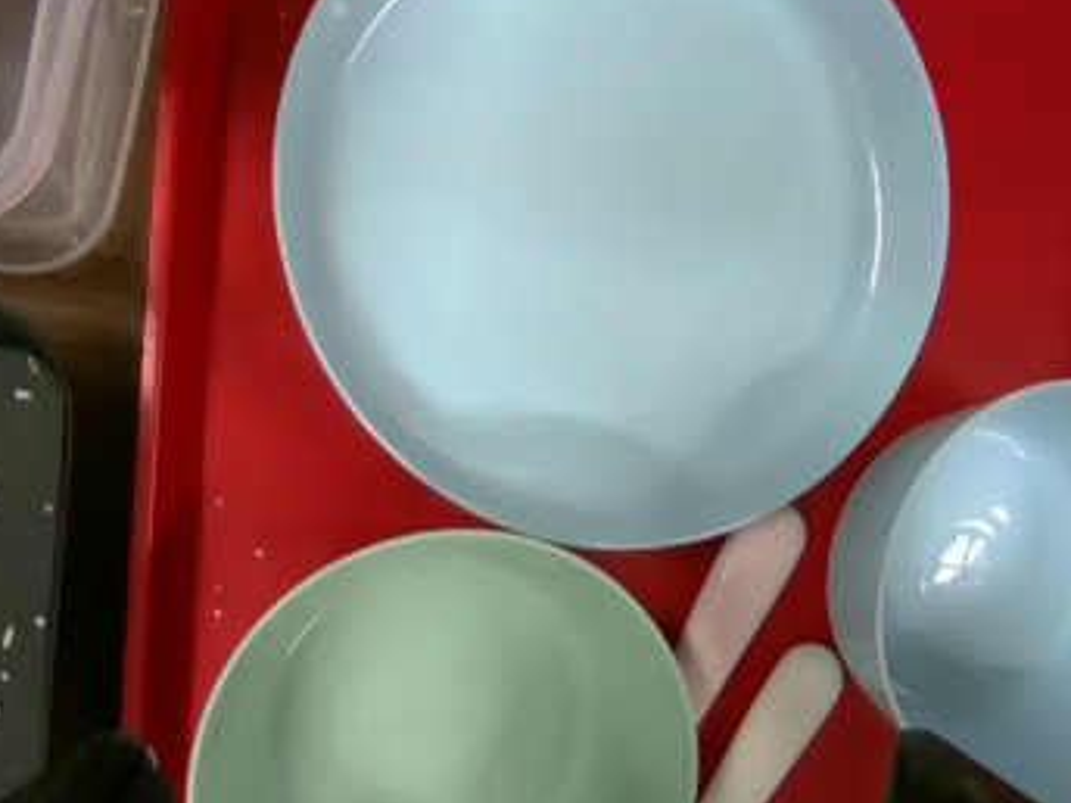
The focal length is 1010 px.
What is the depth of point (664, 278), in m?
0.286
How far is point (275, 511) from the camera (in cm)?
26.7
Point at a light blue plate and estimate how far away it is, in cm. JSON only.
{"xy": [611, 160], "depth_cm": 28.0}
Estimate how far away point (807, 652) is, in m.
0.299
